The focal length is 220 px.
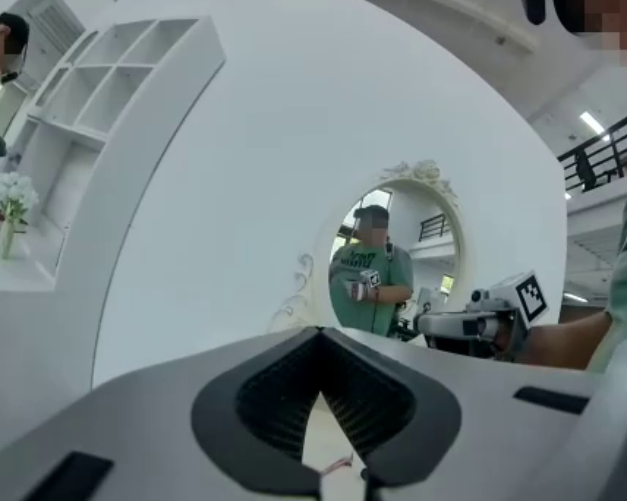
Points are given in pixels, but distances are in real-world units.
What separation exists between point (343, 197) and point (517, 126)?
0.994 meters

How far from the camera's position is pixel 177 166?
0.708m

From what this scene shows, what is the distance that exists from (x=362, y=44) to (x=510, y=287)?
1.135 m

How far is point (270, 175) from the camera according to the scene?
695 mm

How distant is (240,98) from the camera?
0.727 metres

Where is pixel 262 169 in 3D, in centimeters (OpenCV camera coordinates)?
(-17.2, -26.9, 69.8)

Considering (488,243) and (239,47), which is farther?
(239,47)

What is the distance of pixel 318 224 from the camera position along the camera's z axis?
2.220 ft

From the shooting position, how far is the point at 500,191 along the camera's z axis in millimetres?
673

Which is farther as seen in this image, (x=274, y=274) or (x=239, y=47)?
(x=239, y=47)

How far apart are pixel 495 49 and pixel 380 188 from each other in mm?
4934

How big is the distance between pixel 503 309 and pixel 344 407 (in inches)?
10.79

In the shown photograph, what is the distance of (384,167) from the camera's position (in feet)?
2.172

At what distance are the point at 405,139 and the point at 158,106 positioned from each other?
0.888 m

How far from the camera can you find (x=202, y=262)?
67.7 centimetres

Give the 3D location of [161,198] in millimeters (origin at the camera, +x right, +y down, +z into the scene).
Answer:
(-547, -172, 699)

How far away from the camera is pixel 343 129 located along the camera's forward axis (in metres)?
0.705

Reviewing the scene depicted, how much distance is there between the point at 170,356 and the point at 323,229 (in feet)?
2.168

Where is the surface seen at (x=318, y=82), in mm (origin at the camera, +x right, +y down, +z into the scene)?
(13, -665, 728)

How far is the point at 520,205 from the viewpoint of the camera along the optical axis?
0.668 metres

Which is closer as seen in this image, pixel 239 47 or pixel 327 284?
pixel 327 284
